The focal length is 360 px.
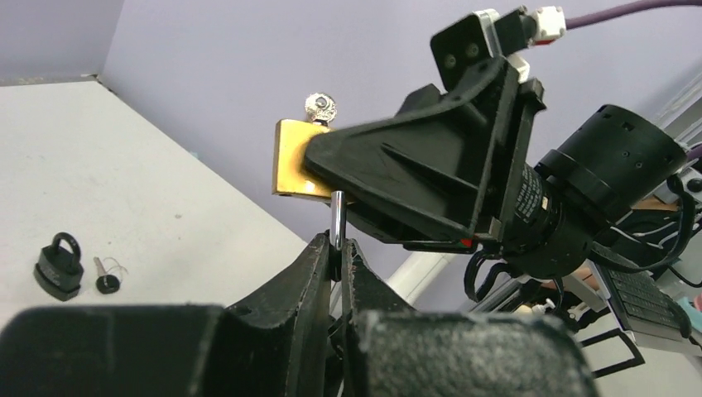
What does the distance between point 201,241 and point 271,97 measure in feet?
1.114

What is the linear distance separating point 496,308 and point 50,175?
84.0 cm

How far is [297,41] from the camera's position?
71.8cm

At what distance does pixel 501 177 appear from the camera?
0.580 ft

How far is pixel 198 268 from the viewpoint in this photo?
1.931ft

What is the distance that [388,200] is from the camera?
14.4 centimetres

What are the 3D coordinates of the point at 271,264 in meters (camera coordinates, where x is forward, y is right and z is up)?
(0.695, -0.151, -0.119)

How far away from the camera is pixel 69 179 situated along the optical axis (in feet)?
1.856

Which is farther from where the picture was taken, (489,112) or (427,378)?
(489,112)

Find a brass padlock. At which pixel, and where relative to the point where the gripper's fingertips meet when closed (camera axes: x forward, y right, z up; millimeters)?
(294,158), offset (-9, -16, 34)

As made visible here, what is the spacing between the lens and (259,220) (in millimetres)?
773

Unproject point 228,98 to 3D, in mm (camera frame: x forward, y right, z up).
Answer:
(790, -266, 230)

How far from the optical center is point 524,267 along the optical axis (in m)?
0.232

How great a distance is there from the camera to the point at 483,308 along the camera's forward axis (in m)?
0.764

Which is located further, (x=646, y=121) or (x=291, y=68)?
(x=291, y=68)

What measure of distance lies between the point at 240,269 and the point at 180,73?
0.474 meters

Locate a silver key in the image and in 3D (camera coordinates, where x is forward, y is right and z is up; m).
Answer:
(319,104), at (0.147, -0.012, 0.040)

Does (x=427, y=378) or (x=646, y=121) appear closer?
(x=427, y=378)

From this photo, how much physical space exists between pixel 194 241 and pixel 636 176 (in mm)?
611
